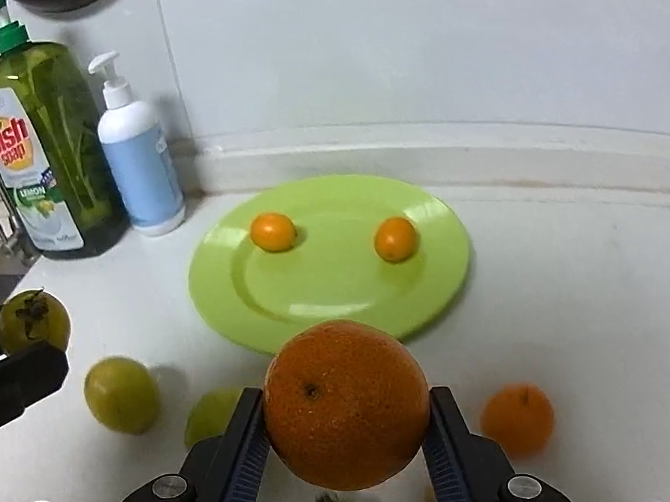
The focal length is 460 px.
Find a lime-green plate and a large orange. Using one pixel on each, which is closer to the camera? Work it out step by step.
Lime-green plate: pixel (257, 298), depth ≈ 35.1 cm
Large orange: pixel (345, 393), depth ≈ 9.9 cm
Compare the depths: 9.9 < 35.1
Answer: large orange
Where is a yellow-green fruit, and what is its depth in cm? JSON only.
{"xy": [119, 389], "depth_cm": 24.9}
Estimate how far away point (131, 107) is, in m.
0.370
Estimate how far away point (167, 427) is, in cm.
27.4
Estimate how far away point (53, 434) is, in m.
0.271
